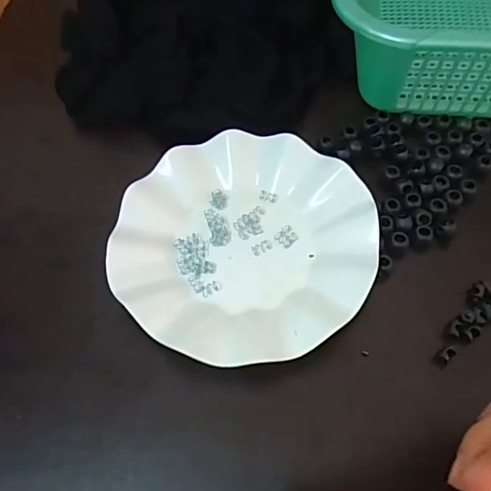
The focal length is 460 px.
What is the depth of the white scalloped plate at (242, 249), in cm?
33.9
